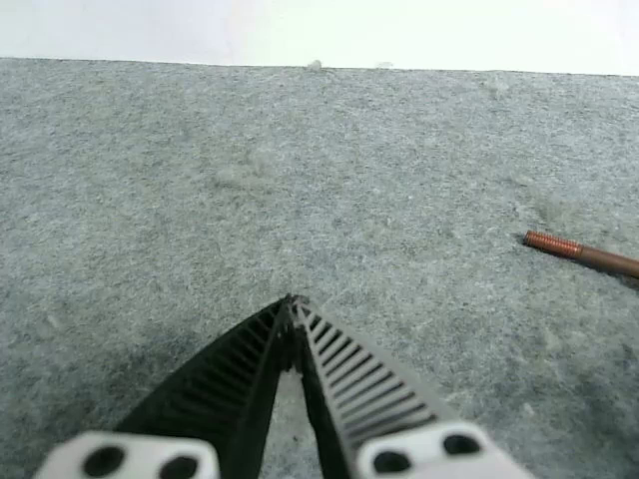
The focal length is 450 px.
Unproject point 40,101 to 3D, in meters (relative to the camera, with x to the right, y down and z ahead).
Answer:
(-0.227, -0.114, 0.368)

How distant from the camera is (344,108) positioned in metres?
0.36

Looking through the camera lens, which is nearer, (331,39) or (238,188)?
(238,188)

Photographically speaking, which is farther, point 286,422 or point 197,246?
point 197,246

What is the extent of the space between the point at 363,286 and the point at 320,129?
0.15 m

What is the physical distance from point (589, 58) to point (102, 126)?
1.366 feet

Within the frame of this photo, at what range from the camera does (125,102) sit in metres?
0.37

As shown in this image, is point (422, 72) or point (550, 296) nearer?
point (550, 296)

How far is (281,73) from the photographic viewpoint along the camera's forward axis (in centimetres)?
40.3

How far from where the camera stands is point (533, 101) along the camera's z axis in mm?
371

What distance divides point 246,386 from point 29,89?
0.40 meters

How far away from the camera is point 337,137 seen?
0.34 metres

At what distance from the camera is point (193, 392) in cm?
9.0

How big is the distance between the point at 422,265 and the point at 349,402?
168mm

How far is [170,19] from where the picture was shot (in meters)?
0.40

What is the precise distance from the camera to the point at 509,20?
0.38 meters

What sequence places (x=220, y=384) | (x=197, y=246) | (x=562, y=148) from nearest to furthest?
1. (x=220, y=384)
2. (x=197, y=246)
3. (x=562, y=148)

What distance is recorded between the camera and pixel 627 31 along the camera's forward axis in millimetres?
383

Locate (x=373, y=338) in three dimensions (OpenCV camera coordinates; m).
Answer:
(0.026, 0.047, 0.214)

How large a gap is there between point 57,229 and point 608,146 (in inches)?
14.72

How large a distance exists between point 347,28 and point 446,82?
9.8 cm

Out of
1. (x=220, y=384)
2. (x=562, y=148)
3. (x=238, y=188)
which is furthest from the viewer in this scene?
(x=562, y=148)

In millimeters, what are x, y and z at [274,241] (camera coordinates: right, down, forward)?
(-26, 1, 259)
